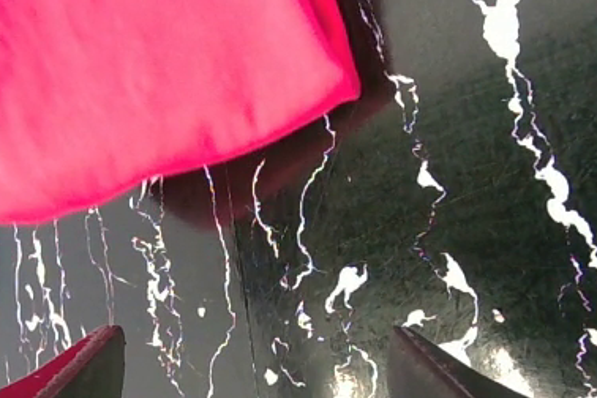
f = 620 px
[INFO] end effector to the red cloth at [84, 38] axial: 5.1 inches
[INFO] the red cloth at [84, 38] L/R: Left
